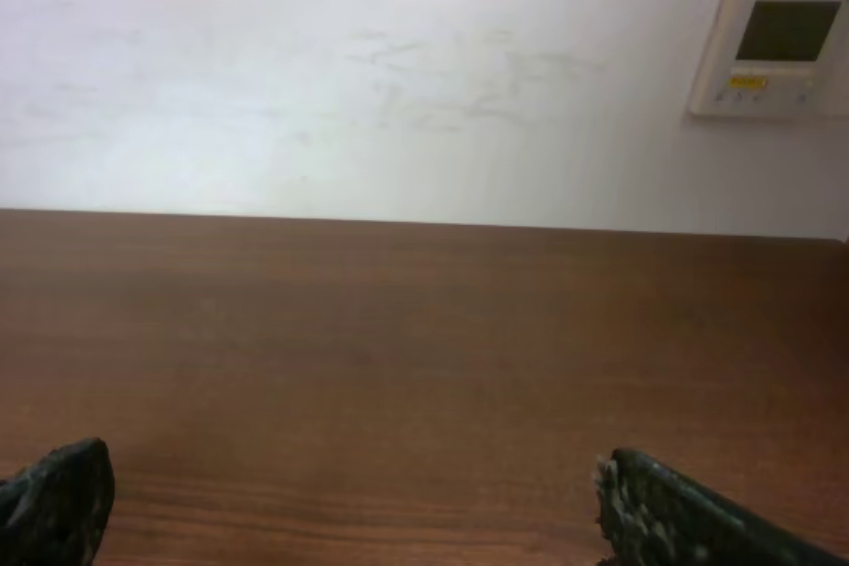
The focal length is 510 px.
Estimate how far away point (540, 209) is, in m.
0.618
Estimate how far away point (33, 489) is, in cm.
7.2
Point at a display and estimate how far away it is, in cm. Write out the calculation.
Location: (783, 57)
Opposite edges: (746, 30), (829, 30)
Size in pixels = 829 - 746 = 83 px
Physical size: about 8.1 cm
Distance from the camera = focal length * physical size / size in pixels = 510 * 8.1 / 83 = 49.8 cm
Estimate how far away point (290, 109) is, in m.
0.571
